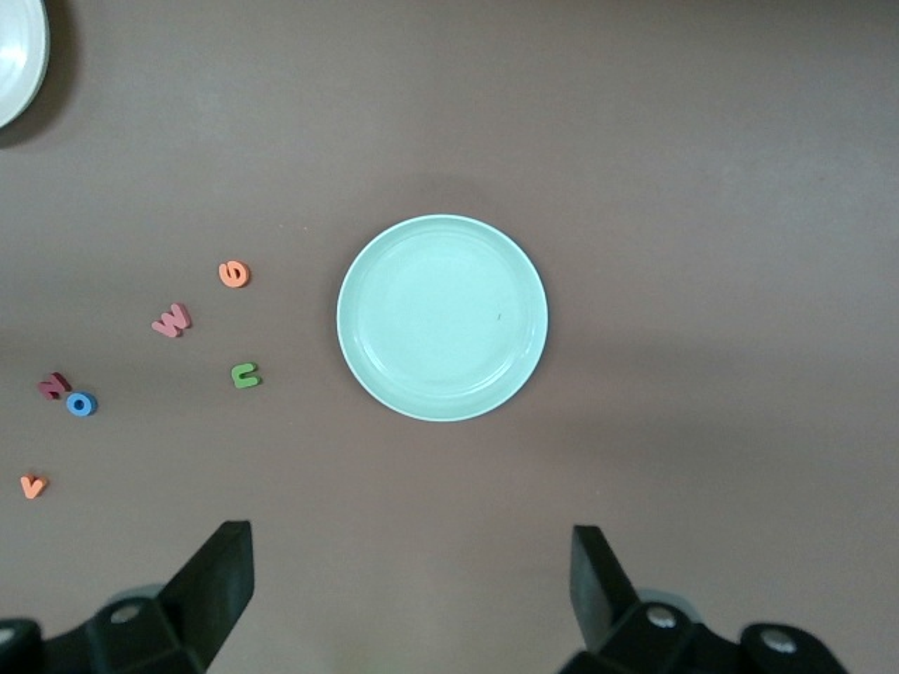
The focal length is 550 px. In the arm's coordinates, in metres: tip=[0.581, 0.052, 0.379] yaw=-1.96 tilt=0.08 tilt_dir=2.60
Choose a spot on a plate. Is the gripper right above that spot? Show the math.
Plate: pixel (441, 305)
Where the gripper would land: (443, 324)
Error right in the picture ≈ -0.001 m
Error up in the picture ≈ 0.019 m
Picture right, in the arm's axes = (cos(yaw), sin(yaw)) = (cos(-1.96), sin(-1.96)) = (-0.379, -0.925)
Picture up, in the arm's axes = (-sin(yaw), cos(yaw)) = (0.925, -0.379)
Move = error right * picture right + error up * picture up = -0.001 * (-0.379, -0.925) + 0.019 * (0.925, -0.379) = (0.018, -0.006) m
Goal = tip + move = (0.581, 0.052) + (0.018, -0.006) = (0.599, 0.046) m
Length of the move = sqrt(0.018^2 + (-0.006)^2) = 0.019 m
Lined up (within 0.02 m)? 0.019 < 0.02, so yes
